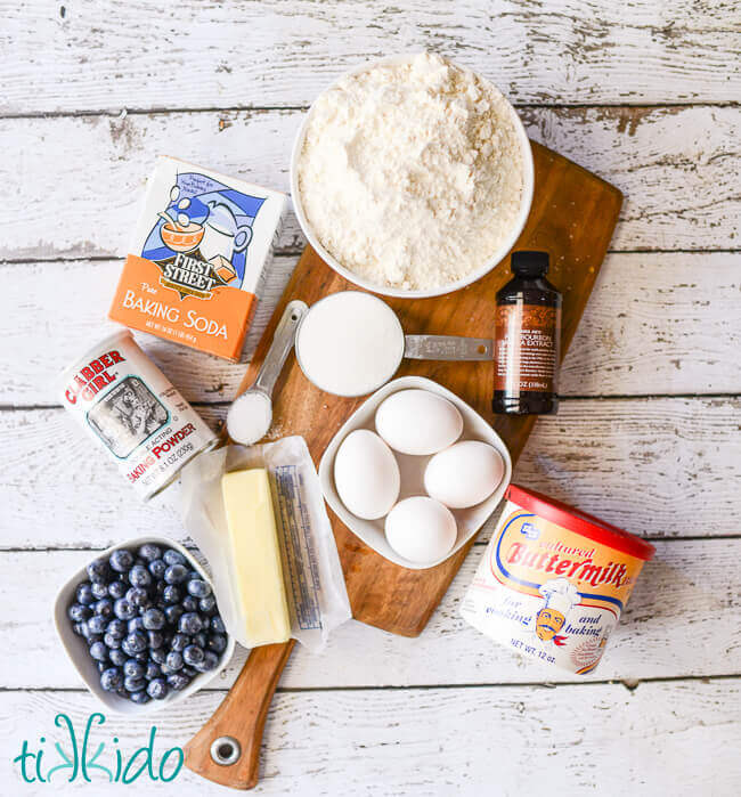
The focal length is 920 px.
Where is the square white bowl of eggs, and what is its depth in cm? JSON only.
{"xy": [415, 472], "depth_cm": 63.6}
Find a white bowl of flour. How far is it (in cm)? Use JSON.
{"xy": [412, 177], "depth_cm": 55.7}
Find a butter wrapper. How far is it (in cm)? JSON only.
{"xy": [292, 529], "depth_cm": 65.8}
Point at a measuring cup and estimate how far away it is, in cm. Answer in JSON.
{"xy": [367, 343], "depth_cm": 62.7}
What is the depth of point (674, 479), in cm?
68.0
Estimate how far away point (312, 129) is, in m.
0.586
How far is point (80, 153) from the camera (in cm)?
67.5
